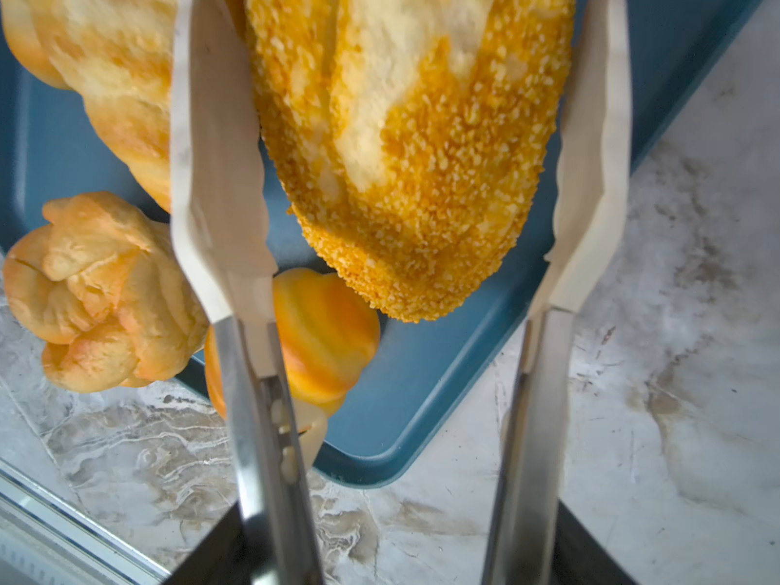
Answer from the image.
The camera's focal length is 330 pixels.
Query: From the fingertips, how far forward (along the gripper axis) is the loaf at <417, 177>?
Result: 0.018 metres
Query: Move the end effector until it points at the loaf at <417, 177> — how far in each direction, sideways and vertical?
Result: right 0.004 metres and up 0.076 metres
